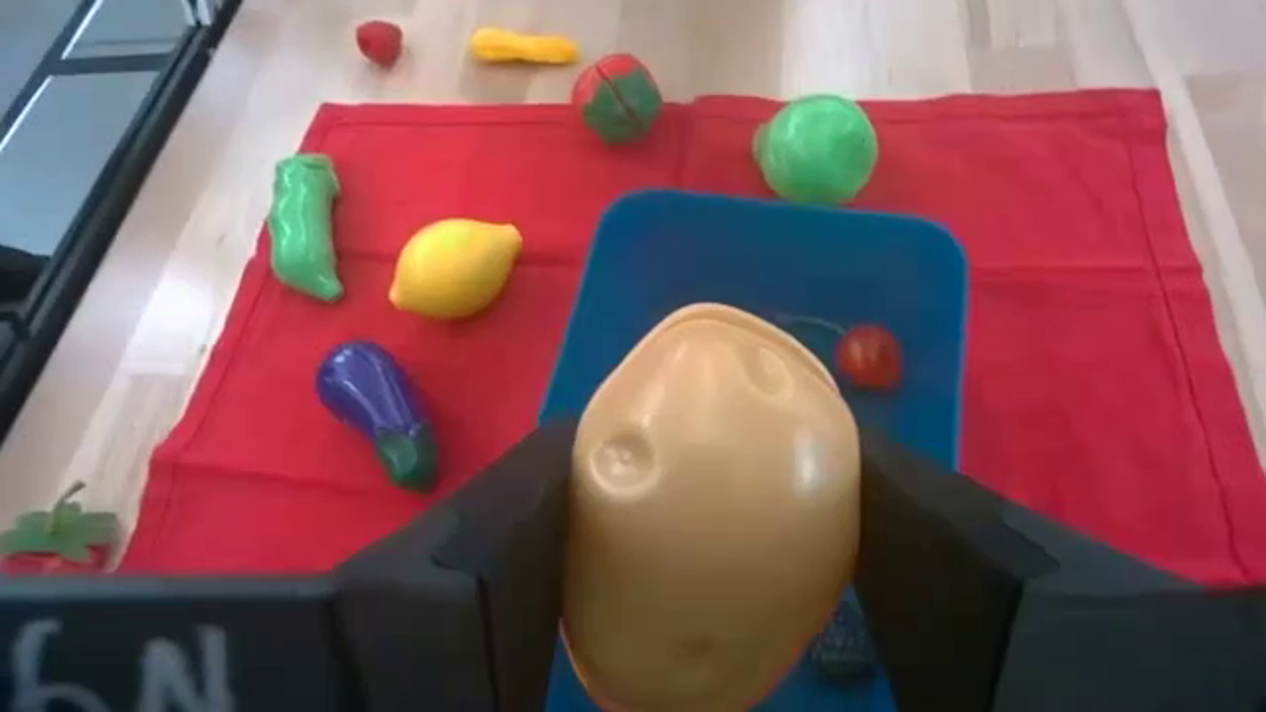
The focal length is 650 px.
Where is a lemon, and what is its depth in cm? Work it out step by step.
Pixel: (459, 256)
Edges: (400, 252), (505, 280)
Size in pixels = sqrt((505 - 400)^2 + (280 - 252)^2) = 109 px
True size: about 4.7 cm
Depth = focal length * true size / size in pixels = 650 * 4.7 / 109 = 28.0 cm
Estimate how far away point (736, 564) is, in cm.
8.2
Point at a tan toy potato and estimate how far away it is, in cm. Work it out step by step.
Pixel: (715, 457)
Edges: (572, 501), (858, 522)
Size in pixels = sqrt((858 - 572)^2 + (522 - 501)^2) = 287 px
True size: about 3.8 cm
Depth = focal length * true size / size in pixels = 650 * 3.8 / 287 = 8.6 cm
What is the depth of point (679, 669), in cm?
8.7
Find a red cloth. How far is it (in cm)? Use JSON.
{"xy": [1104, 432], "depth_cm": 24.3}
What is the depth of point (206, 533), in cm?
27.6
